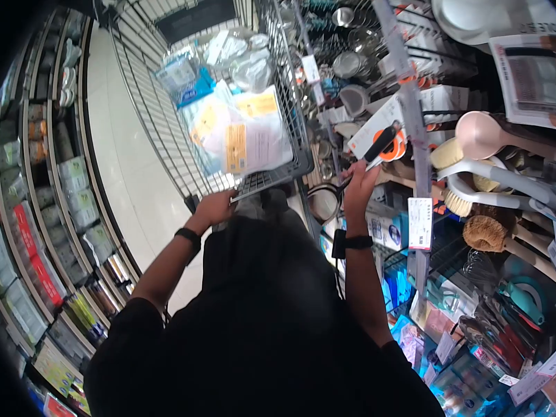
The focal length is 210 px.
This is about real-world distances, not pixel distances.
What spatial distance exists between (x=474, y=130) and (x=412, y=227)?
19.8 cm

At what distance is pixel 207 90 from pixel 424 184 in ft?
2.419

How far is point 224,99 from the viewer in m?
0.665

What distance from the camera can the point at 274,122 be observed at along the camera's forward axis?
0.714m

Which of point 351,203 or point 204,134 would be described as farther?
point 204,134

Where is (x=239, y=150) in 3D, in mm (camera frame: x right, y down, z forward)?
(-135, -200, 711)

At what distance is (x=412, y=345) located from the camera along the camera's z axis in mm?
512

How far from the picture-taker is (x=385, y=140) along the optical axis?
0.339 metres

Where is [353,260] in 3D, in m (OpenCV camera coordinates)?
(0.158, 0.111, 0.424)

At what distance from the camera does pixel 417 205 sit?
11.05 inches

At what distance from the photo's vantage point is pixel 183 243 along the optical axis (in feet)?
1.378

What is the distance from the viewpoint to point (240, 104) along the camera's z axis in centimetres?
69.6

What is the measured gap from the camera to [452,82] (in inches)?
13.04

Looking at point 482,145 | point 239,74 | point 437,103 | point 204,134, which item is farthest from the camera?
point 204,134

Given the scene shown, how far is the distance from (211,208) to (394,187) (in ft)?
2.254

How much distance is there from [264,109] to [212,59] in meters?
0.269

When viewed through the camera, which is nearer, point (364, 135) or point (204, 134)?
point (364, 135)

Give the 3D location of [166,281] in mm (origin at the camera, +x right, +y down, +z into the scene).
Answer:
(-220, 139, 358)

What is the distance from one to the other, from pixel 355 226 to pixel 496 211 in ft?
0.963

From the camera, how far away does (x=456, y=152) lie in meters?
0.207

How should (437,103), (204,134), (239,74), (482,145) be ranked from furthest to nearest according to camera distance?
(204,134)
(239,74)
(437,103)
(482,145)

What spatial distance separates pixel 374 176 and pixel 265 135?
16.89 inches

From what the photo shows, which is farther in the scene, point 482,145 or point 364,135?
point 364,135
